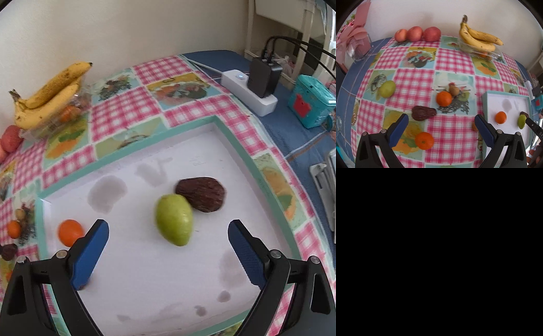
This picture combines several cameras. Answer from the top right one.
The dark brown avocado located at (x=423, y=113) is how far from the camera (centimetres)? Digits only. 15.3
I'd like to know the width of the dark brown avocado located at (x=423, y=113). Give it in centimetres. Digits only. 3.0
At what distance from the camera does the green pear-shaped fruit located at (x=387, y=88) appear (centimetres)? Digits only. 16.2
